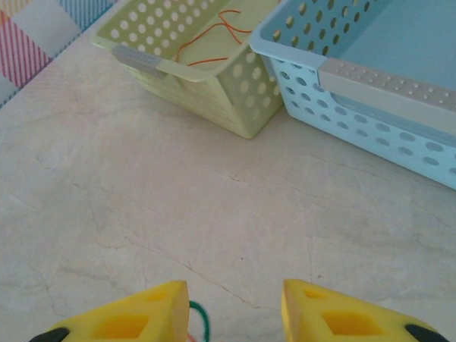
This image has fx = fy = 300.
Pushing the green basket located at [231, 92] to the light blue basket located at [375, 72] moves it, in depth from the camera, closer
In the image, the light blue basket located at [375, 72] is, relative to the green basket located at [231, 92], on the right.
